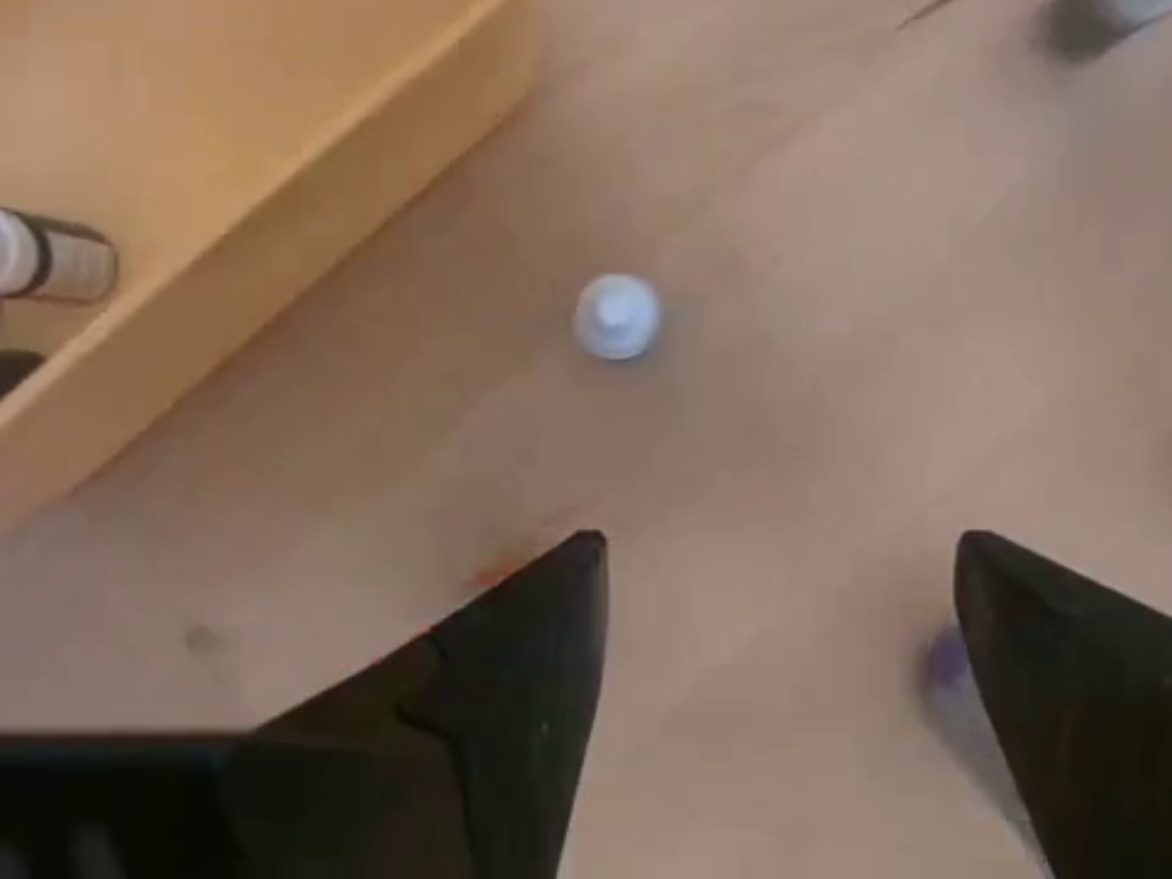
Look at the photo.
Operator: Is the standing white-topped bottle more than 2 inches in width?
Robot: No
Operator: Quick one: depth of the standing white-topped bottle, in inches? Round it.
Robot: 6
